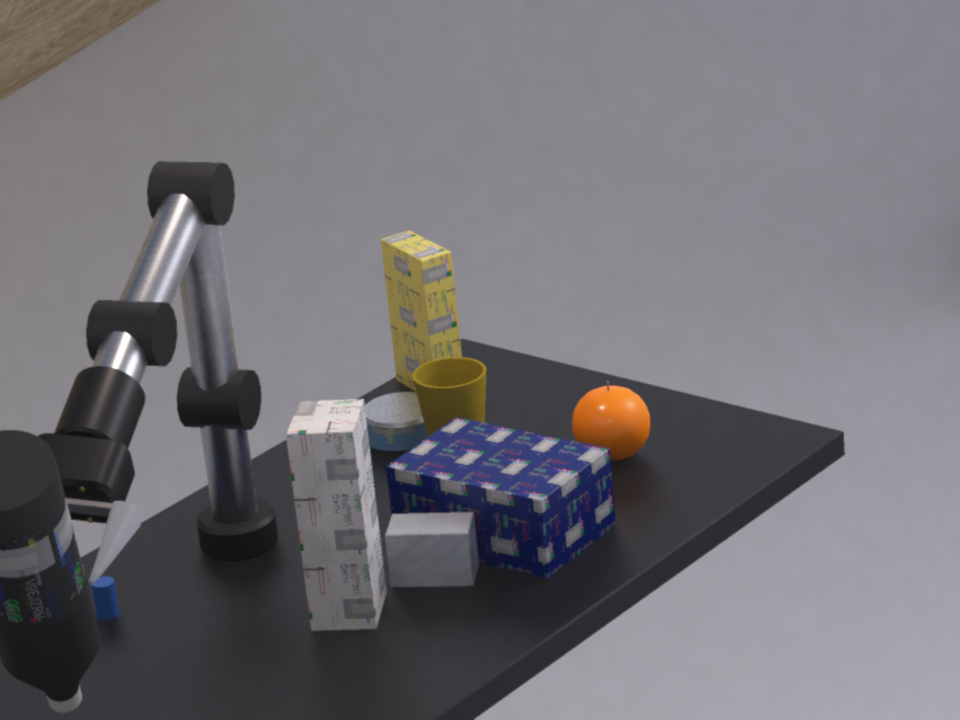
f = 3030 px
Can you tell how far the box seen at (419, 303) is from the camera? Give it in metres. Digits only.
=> 3.25
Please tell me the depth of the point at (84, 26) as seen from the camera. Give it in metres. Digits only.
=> 7.66
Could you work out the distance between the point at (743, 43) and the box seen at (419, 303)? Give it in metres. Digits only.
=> 4.09
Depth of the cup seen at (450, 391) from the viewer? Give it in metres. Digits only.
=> 3.09
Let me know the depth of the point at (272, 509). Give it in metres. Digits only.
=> 3.01
